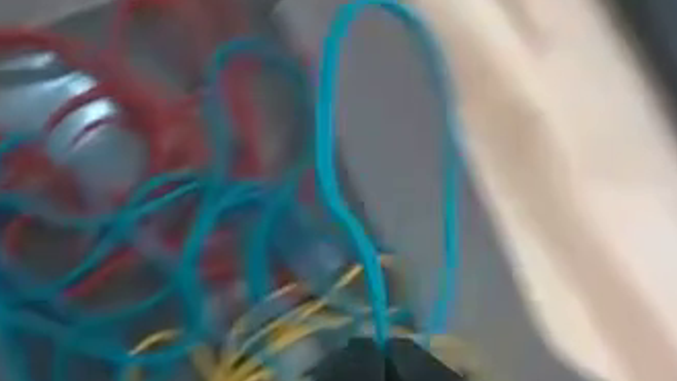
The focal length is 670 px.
> How distant is the surface at column 455, row 116 from the surface at column 27, row 254 (mm)? Roughly is fine. Reply in plain English.
That's roughly 155 mm.
> Range to the surface at column 27, row 254 (mm)? Roughly is fine. Reply in plain English.
The depth is 184 mm.
> Tell me if the surface at column 455, row 116 is nearer to the camera than 600 mm. (Y/N)
Y.
> The surface at column 11, row 38 — depth (mm)? Roughly is fine. Reply in plain English.
Close to 188 mm.
> So how far away from us is the surface at column 554, row 122 in this picture (mm)? Roughly is fine. Reply in plain English.
Depth: 275 mm.
